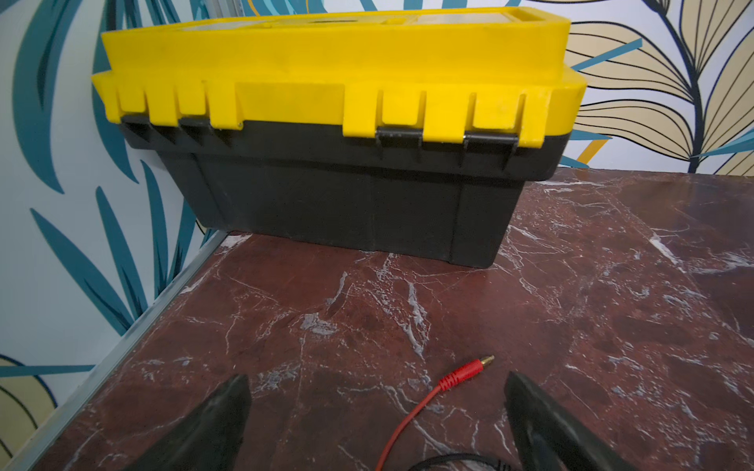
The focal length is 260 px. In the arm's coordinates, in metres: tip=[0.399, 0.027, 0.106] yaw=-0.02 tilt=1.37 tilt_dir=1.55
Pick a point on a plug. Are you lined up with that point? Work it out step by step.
Plug: pixel (464, 371)
Spot straight below the gripper: (377, 461)
Gap right in the picture ≈ 0.060 m
Gap up in the picture ≈ 0.044 m
Picture right, in the arm's axes = (cos(yaw), sin(yaw)) = (cos(-0.02), sin(-0.02)) = (1.000, -0.020)
Picture up, in the arm's axes = (-sin(yaw), cos(yaw)) = (0.020, 1.000)
Move = gap right · picture right + gap up · picture up = 0.060 · (1.000, -0.020) + 0.044 · (0.020, 1.000) = (0.061, 0.043) m
Goal = tip + move = (0.399, 0.027) + (0.061, 0.043) = (0.460, 0.070) m
Length of the move = √(0.061² + 0.043²) = 0.075 m
Lined up (within 0.02 m)? 0.075 ≥ 0.02, so no
